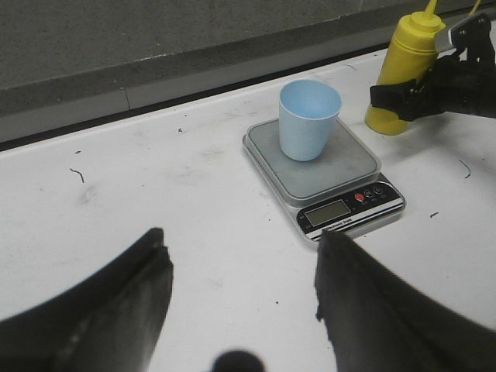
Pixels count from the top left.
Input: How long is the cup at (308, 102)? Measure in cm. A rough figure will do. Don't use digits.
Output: Ten centimetres.
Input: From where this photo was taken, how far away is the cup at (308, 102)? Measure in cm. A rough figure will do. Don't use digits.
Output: Forty-eight centimetres.
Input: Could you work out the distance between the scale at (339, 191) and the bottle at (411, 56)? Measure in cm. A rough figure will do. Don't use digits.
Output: Twenty centimetres.
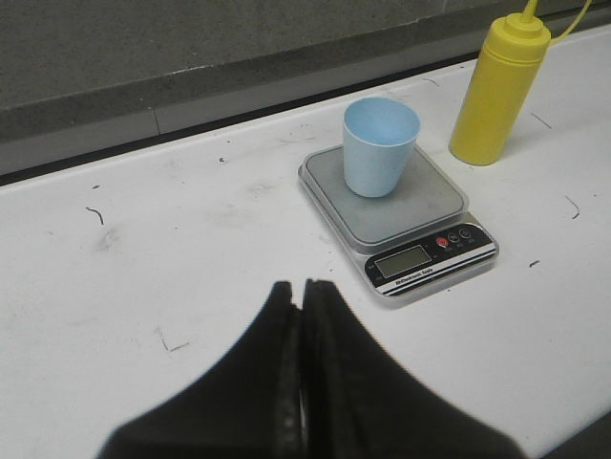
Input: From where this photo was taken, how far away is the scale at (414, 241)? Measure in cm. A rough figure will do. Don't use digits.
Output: Forty-seven centimetres.
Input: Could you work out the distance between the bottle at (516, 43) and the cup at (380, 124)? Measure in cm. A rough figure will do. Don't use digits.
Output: Sixteen centimetres.
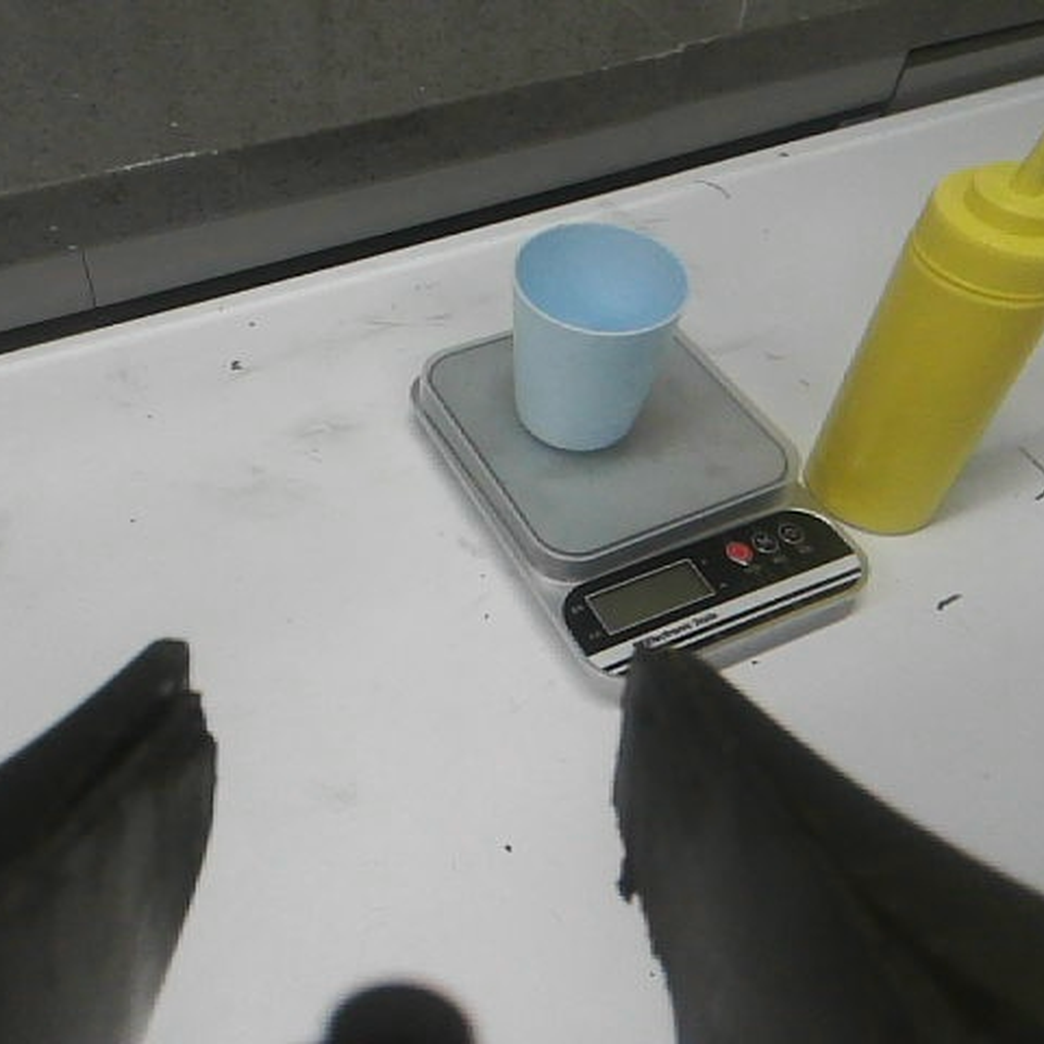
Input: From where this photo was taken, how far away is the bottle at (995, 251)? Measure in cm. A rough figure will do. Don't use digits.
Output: Forty centimetres.
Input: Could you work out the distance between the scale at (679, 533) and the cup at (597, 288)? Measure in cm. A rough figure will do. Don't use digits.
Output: Twelve centimetres.
